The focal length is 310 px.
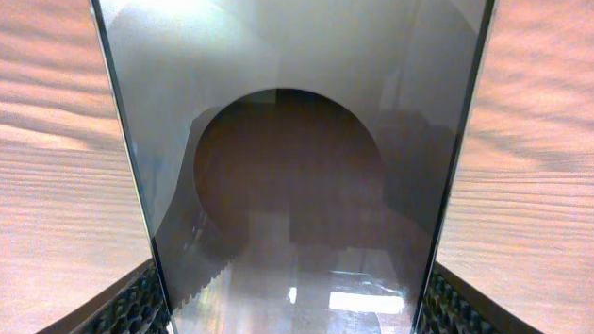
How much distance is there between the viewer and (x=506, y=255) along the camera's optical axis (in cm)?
15.7

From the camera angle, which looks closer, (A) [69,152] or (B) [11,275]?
(A) [69,152]

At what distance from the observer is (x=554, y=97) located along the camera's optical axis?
135 millimetres

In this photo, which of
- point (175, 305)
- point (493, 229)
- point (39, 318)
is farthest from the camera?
point (39, 318)

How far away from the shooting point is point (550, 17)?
0.414 feet

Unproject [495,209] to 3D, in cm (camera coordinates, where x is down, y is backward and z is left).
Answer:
(2.1, -15.1, -9.9)

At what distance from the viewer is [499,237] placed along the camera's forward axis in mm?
155

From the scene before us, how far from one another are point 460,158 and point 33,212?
8.55 inches

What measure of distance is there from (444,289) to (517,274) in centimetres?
12.0

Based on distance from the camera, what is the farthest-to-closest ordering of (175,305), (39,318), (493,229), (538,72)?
(39,318) → (493,229) → (538,72) → (175,305)

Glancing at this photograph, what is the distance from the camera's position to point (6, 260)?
167 mm

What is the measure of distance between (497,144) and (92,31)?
7.47 inches

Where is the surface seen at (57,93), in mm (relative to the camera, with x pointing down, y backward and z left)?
(-34, -142, 111)

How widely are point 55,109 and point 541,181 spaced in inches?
9.25

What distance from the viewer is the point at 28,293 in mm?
173

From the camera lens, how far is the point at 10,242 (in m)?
0.16

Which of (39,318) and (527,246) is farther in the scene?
(39,318)

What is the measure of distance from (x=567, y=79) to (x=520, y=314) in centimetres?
12.6

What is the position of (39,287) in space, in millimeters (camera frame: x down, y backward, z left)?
(68, -171, 145)

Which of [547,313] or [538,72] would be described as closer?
[538,72]

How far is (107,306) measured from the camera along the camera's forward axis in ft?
0.22

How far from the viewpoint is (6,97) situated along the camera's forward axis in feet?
0.47

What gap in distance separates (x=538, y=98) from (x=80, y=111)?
0.691 ft
